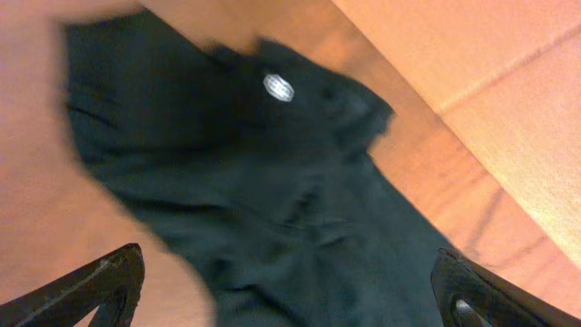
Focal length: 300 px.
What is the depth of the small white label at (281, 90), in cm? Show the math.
Actual size ≈ 3.1 cm
Edge pixels: (265, 78), (292, 98)
Size in pixels = √((292 − 265)² + (98 − 78)²) = 34 px
Depth = focal length × actual size ÷ size in pixels = 300 × 3.1 ÷ 34 = 27.4 cm
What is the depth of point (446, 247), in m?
0.268
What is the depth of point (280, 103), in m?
0.266
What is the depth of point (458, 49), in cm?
24.1
